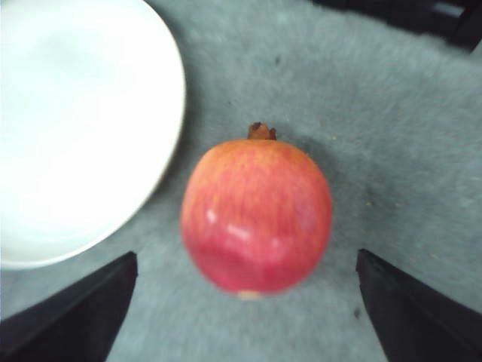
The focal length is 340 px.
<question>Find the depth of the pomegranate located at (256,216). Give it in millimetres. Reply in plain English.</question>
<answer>The estimated depth of the pomegranate located at (256,216) from the camera is 143 mm.</answer>
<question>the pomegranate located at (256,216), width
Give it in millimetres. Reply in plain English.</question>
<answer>The physical width of the pomegranate located at (256,216) comes out to 73 mm.</answer>
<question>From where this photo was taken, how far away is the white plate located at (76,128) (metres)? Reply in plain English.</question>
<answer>From where the picture was taken, the white plate located at (76,128) is about 0.248 m away.</answer>
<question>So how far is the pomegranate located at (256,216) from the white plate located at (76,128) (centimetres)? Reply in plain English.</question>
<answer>The 3D distance between the pomegranate located at (256,216) and the white plate located at (76,128) comes to 17.3 cm.</answer>
